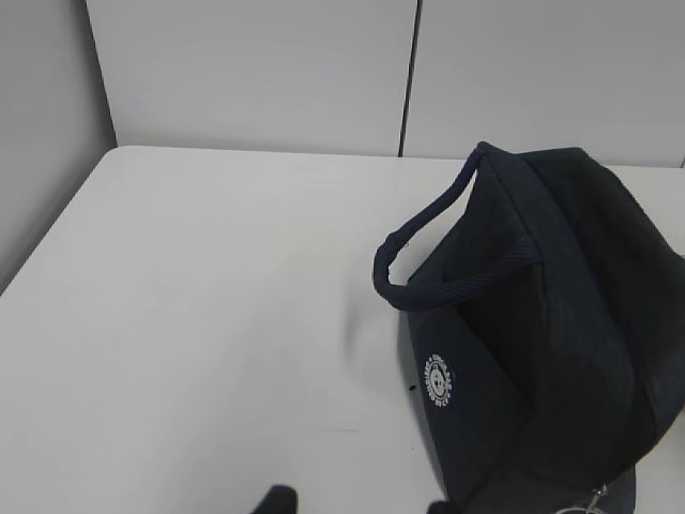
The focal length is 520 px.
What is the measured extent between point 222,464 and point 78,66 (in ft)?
1.57

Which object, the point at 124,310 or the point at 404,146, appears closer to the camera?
the point at 124,310

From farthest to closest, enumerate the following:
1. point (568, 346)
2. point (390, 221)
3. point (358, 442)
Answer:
point (390, 221) → point (358, 442) → point (568, 346)

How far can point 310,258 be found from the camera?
0.51 metres

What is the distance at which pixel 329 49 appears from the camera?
0.59 meters

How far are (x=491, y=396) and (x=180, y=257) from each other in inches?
12.47

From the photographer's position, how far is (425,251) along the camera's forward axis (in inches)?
20.29

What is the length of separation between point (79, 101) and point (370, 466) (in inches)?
20.40

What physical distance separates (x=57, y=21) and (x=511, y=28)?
482 millimetres

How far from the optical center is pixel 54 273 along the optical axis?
482mm

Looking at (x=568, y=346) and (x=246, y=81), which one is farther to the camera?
(x=246, y=81)

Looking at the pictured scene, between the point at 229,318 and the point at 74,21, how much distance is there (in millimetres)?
394

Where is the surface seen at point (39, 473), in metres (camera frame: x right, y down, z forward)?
(-0.207, 0.156, 0.357)

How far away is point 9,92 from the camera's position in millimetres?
492

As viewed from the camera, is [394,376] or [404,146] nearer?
[394,376]

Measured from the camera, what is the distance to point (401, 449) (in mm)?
378

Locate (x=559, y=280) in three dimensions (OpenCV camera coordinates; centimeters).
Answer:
(11.8, 2.1, 29.1)

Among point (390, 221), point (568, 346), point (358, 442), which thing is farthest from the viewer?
point (390, 221)

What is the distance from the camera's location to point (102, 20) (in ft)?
1.89

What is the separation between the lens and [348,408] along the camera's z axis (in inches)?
15.64

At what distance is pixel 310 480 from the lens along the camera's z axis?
35.9cm

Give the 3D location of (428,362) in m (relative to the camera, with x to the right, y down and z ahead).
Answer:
(0.060, 0.087, 0.382)

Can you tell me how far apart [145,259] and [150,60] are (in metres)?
0.25
